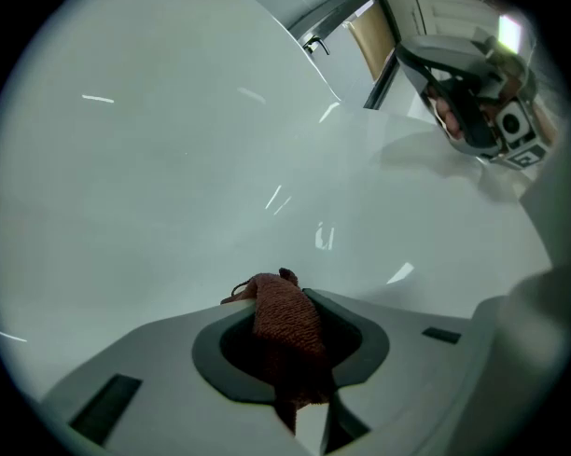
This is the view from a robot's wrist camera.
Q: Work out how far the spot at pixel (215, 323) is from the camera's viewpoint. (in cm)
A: 6.2 cm
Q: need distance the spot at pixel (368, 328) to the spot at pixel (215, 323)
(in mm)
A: 78 mm
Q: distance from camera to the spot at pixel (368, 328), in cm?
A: 5.5 cm
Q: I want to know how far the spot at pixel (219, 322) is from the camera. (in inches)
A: 2.5 in
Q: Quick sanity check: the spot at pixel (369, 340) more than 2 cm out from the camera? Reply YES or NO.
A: YES
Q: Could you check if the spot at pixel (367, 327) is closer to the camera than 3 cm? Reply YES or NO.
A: NO
